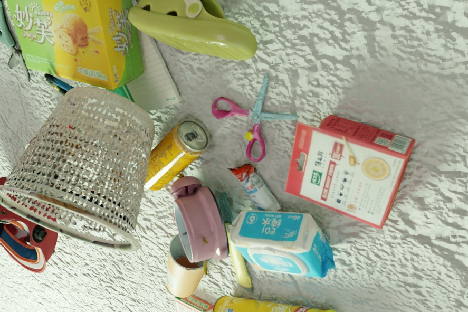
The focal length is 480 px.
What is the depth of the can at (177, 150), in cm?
76.4
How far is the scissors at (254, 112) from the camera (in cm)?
66.1
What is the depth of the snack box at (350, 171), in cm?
59.4
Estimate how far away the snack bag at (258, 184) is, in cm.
71.3
